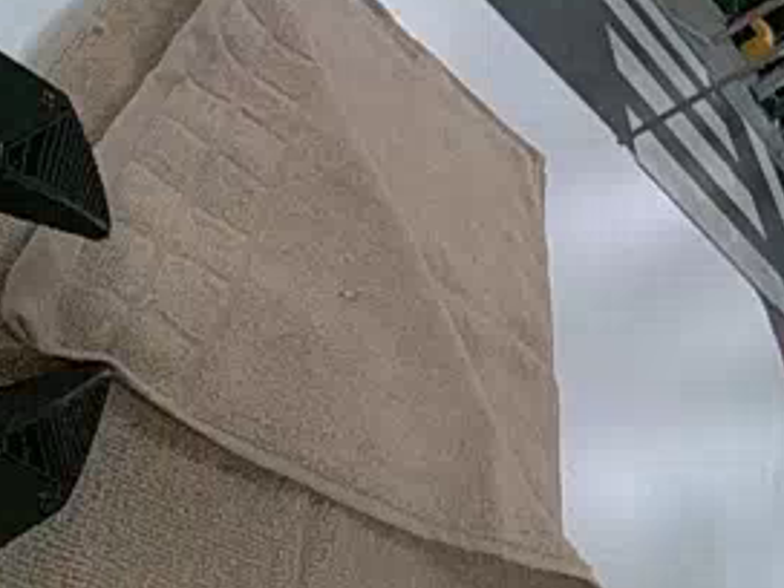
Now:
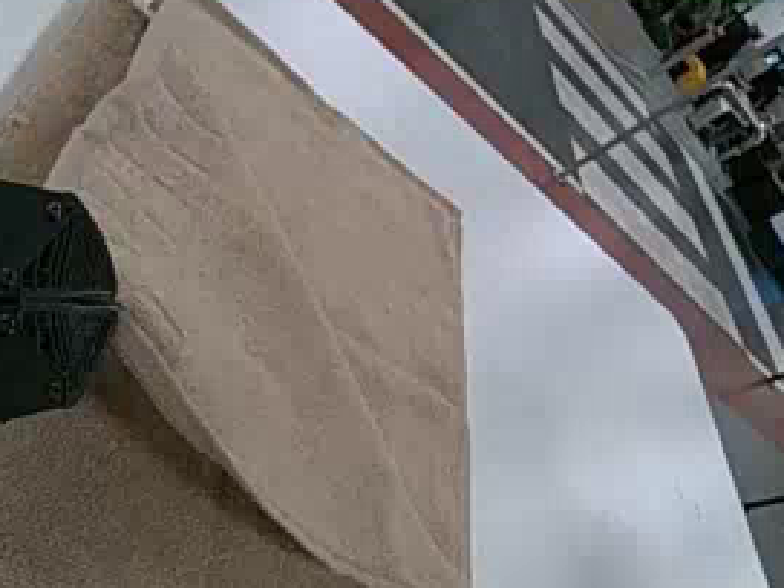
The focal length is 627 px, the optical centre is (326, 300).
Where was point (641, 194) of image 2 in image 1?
[698, 168]
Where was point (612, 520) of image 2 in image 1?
[699, 496]
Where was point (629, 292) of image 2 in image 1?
[711, 259]
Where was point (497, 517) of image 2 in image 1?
[587, 485]
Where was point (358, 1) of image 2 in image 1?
out of view
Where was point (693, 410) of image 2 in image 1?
[775, 386]
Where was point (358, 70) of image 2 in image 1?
[440, 5]
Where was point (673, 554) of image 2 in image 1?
[759, 535]
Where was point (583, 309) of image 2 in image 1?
[666, 273]
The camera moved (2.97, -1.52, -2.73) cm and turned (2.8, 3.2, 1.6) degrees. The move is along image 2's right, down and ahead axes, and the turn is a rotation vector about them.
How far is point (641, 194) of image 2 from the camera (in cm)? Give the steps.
In image 1: (698, 168)
Lens distortion: small
With the camera's turn undone = (698, 168) rotated by (-2.8, -3.2, -1.6) degrees = (646, 194)
Shift in x = 646 - 641 = 5 px, too small to triangulate
Depth by eye ~ 467.9 cm
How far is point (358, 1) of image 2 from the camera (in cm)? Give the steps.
In image 1: out of view, so can't triangulate
Depth by eye ~ 279.4 cm
